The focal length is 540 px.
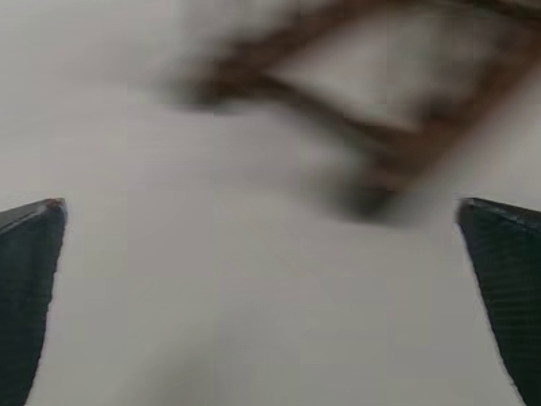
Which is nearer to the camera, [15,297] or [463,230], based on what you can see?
[15,297]

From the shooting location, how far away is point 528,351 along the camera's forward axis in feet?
0.286

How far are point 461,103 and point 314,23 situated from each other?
0.310ft

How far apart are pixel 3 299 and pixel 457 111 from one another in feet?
0.643

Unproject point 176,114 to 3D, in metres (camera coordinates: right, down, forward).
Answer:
(-0.044, -0.041, 0.246)

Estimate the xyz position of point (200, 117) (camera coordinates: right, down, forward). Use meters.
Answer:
(-0.032, -0.040, 0.246)

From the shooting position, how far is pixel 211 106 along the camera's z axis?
0.250 meters

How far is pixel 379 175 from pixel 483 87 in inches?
3.15

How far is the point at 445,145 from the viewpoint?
21.3 centimetres

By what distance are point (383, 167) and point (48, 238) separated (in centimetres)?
13.5

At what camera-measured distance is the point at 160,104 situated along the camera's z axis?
0.250 meters

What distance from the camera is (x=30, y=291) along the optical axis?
8.1cm

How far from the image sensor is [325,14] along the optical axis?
0.290m

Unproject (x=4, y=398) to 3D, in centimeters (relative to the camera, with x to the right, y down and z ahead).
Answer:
(-3.6, 2.7, 7.1)

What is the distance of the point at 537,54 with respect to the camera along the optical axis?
0.834 ft

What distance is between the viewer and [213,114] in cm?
24.7

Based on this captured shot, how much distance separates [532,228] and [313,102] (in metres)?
0.160

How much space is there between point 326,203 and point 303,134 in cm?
4.3

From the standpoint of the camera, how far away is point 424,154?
0.202m
